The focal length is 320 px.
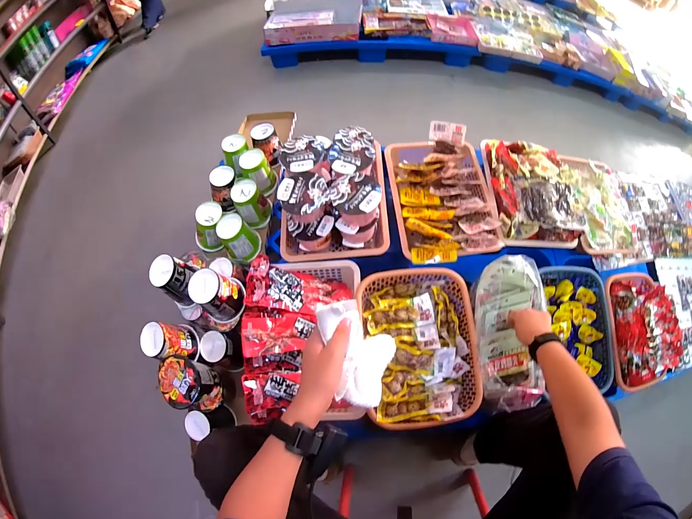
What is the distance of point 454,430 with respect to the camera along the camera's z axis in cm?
68.8

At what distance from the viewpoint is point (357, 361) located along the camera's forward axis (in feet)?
1.322

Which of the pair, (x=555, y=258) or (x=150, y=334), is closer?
(x=150, y=334)

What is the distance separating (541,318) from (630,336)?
1.124 ft

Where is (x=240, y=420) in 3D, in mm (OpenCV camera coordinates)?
(-279, 390, 703)

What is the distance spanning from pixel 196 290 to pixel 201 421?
29.0 centimetres

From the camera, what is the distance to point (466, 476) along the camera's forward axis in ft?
2.264

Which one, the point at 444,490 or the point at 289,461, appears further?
the point at 444,490

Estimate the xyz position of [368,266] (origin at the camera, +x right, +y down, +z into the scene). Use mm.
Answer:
(53, 17, 770)

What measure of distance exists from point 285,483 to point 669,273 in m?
1.365

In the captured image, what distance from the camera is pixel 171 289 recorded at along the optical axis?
0.606 meters

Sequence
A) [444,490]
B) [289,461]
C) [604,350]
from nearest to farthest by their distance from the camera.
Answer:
1. [289,461]
2. [604,350]
3. [444,490]

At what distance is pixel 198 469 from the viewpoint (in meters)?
0.344

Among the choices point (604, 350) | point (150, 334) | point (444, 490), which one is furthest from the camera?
point (444, 490)

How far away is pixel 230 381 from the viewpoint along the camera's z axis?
0.722 metres

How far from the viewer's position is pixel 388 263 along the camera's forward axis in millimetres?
765

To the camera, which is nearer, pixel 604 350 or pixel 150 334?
pixel 150 334

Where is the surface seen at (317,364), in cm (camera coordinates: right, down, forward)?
(-3.6, 12.2, 36.6)

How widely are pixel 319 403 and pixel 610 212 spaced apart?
962 millimetres

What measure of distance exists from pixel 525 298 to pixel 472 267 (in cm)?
16.7

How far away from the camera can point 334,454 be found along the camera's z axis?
1.197 feet

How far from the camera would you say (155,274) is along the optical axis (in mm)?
574

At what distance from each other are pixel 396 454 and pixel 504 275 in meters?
0.550
